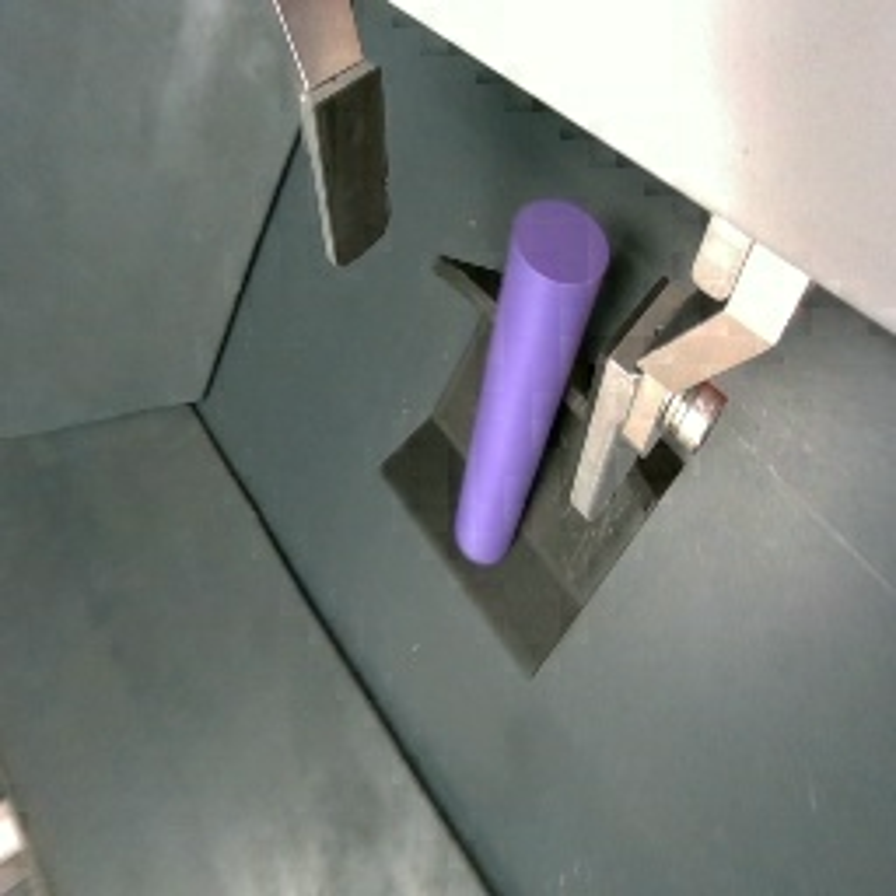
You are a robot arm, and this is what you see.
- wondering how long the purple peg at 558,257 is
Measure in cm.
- approximately 14.9 cm
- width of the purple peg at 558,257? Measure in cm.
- approximately 3.1 cm
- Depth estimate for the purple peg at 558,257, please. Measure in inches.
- approximately 6.9 in
